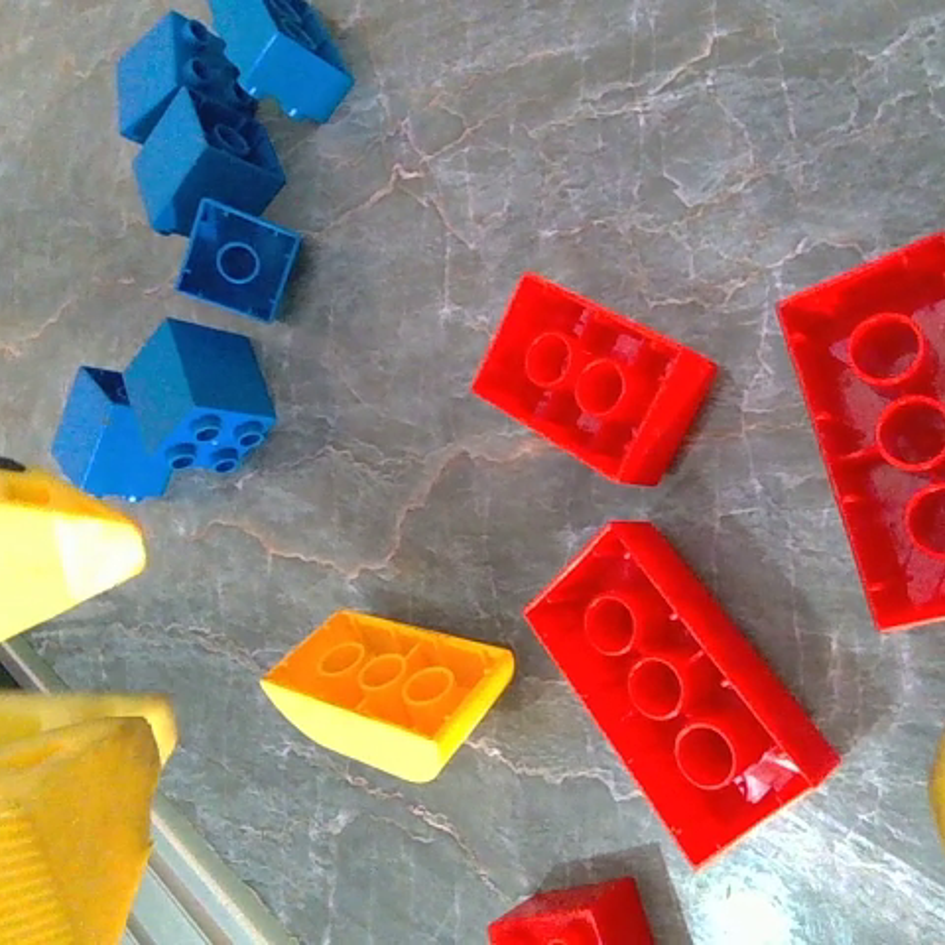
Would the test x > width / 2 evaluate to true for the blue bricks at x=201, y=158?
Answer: No.
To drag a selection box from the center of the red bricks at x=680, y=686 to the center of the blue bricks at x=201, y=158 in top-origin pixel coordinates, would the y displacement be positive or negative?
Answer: Negative.
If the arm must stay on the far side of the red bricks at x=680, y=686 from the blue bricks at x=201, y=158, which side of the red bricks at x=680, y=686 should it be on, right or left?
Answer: Right.
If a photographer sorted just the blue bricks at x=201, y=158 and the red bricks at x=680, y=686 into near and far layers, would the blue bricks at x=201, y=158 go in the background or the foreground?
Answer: The background.
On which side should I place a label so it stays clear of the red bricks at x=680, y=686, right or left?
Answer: Left.
